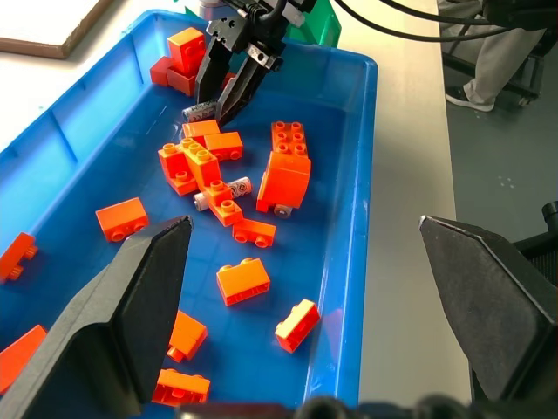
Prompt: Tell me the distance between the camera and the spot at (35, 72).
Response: 324 mm

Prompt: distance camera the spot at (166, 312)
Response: 81 mm

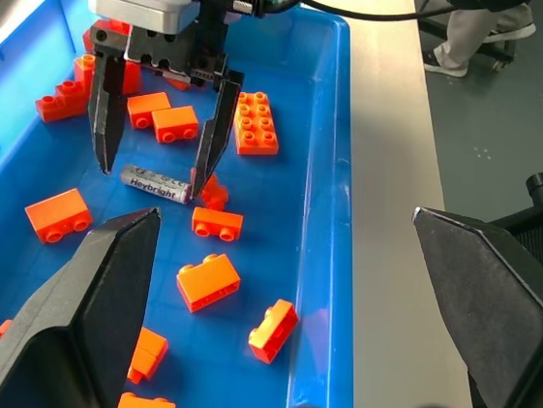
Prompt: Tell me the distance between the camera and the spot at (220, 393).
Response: 185 mm

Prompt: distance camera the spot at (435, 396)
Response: 206 mm

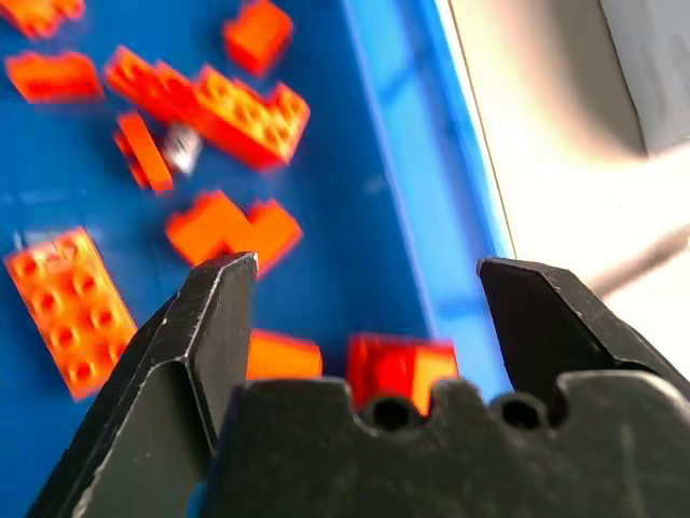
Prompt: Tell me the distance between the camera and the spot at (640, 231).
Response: 272 mm

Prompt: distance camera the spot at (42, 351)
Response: 159 mm

